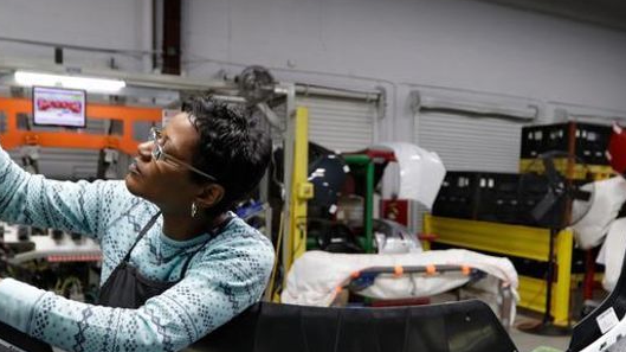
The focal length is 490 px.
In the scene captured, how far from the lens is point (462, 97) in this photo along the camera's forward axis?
6.38 m

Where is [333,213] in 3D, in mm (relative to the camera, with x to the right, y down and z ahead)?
(163, 341, 4328)

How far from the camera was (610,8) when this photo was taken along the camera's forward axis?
298 inches

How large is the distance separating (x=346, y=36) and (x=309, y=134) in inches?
48.3

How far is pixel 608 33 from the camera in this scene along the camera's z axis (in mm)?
7606

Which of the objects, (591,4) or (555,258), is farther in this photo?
(591,4)

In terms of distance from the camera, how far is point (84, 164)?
4327 mm

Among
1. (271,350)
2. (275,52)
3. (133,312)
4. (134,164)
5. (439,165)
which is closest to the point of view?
(133,312)

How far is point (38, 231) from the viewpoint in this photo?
3.34 m

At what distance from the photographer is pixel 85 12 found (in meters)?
4.44

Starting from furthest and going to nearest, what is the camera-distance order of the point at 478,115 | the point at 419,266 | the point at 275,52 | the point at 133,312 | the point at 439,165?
the point at 478,115 > the point at 275,52 > the point at 439,165 > the point at 419,266 > the point at 133,312

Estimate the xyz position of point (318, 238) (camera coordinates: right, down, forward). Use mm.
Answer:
(37, 555, 4263)

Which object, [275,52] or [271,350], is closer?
[271,350]

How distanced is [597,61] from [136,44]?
6.59m

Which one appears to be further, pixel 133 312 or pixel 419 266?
pixel 419 266

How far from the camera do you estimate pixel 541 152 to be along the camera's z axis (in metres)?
5.22

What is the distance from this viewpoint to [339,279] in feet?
10.9

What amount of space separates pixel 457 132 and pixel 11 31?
5063 mm

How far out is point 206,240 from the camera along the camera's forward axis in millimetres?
1141

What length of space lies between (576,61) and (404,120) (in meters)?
3.12

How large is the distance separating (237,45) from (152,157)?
14.1ft

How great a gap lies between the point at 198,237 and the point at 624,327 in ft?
5.23

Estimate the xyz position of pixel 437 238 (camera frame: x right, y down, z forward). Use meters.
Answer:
(1.37, 0.71, 5.53)
